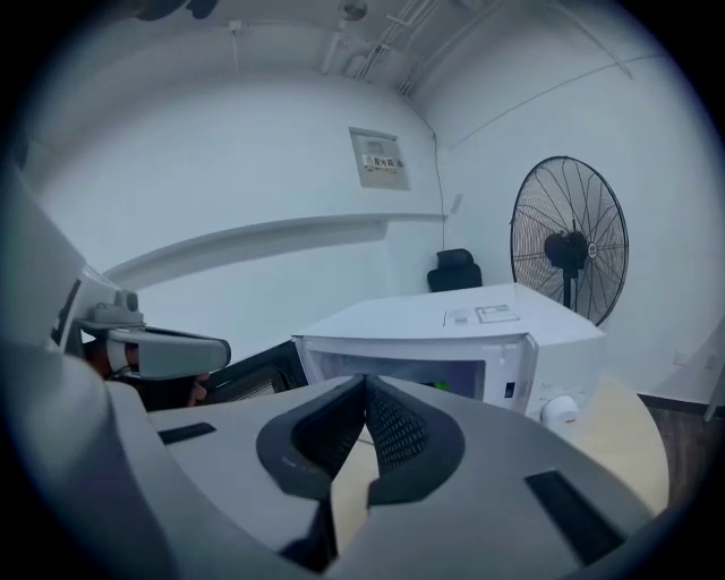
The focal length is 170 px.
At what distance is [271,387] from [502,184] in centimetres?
172.4

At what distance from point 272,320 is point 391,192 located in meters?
1.23

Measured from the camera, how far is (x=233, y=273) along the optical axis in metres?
0.90

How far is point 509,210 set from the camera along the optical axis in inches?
39.39

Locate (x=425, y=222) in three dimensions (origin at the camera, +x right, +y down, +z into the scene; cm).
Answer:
(50.4, -58.6, 135.7)

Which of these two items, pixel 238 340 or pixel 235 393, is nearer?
pixel 235 393

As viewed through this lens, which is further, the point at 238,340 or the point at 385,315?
the point at 238,340

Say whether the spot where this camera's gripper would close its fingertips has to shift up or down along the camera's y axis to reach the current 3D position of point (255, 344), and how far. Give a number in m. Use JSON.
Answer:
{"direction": "down", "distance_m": 0.290}

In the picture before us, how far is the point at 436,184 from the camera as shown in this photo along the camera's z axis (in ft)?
4.48

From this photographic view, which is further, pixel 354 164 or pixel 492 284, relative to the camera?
pixel 492 284

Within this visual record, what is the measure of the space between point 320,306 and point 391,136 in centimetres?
154.7

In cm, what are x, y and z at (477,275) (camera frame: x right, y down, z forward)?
(95.5, -13.4, 131.8)

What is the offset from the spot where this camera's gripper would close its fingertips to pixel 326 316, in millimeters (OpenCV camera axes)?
(-264, 122, 1056)

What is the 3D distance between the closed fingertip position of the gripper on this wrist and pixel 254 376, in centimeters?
22.8

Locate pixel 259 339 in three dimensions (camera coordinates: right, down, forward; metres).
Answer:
(-0.678, 0.306, 0.975)

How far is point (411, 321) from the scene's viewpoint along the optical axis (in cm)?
27.1

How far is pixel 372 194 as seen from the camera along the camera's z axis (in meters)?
1.11

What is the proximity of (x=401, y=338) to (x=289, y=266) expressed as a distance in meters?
1.02

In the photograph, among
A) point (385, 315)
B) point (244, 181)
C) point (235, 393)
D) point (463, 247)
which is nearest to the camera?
point (235, 393)

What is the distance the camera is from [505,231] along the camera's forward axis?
107.1 centimetres

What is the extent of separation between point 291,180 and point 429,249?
1152mm

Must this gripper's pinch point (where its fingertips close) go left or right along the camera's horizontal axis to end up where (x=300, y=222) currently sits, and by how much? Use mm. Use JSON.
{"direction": "left", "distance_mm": 399}

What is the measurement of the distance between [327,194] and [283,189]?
0.27 meters

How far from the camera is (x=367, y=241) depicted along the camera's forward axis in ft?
4.17

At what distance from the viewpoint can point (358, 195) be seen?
3.502 feet

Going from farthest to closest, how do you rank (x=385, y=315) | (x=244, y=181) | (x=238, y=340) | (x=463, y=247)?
(x=463, y=247)
(x=238, y=340)
(x=244, y=181)
(x=385, y=315)

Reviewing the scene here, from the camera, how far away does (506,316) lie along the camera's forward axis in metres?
0.19
